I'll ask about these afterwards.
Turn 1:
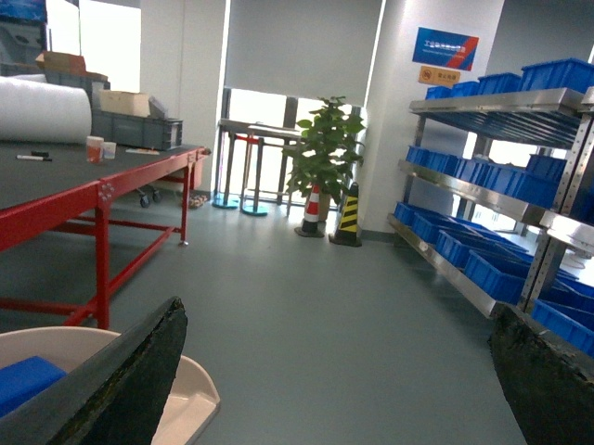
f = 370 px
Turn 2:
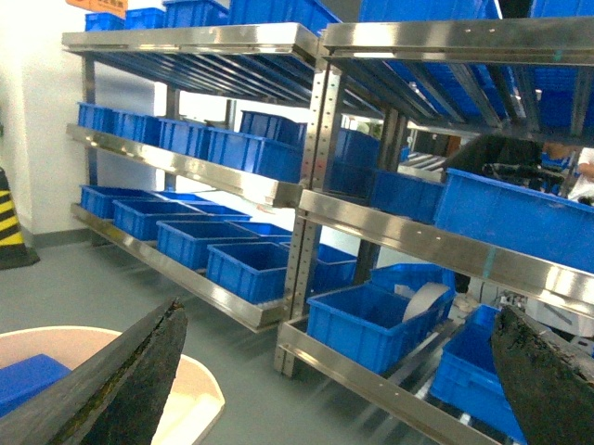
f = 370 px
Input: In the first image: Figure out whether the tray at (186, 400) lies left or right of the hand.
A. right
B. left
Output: B
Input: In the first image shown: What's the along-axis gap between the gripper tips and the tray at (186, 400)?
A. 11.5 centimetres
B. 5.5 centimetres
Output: A
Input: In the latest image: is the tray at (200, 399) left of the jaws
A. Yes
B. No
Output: A
